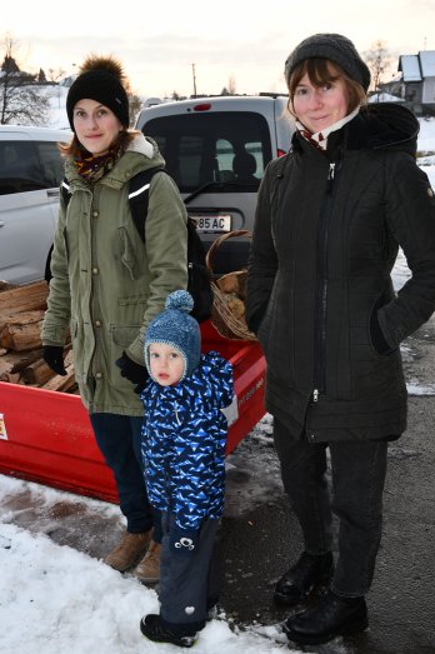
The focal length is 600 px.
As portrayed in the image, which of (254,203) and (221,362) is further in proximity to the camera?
(254,203)

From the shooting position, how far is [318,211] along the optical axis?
2.01 meters

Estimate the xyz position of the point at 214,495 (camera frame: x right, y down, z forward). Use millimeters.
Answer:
(-13, 675, 2380)

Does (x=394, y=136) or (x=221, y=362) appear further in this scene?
(x=221, y=362)

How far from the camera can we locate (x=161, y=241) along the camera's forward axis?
92.5 inches

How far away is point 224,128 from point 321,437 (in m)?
3.14

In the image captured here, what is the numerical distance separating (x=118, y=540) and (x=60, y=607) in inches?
21.6

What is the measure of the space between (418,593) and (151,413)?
4.98ft

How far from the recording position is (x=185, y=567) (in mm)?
2375

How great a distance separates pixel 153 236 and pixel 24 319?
2229 millimetres

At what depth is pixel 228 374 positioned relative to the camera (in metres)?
2.36

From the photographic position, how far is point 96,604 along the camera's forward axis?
2.63 m

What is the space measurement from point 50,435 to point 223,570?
1.29 m

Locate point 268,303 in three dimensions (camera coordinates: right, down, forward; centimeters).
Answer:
(20, -9, 239)

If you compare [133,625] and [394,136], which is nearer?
[394,136]

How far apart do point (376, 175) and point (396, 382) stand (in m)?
0.71

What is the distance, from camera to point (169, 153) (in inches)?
190

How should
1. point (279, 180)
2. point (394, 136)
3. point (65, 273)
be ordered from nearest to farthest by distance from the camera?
point (394, 136), point (279, 180), point (65, 273)

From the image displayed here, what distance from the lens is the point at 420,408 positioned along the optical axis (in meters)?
4.70

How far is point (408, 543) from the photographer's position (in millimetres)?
3072

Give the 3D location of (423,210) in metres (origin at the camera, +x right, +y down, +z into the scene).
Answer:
(0.63, -0.36, 1.85)

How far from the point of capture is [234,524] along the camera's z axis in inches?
129

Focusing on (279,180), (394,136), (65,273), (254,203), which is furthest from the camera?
(254,203)
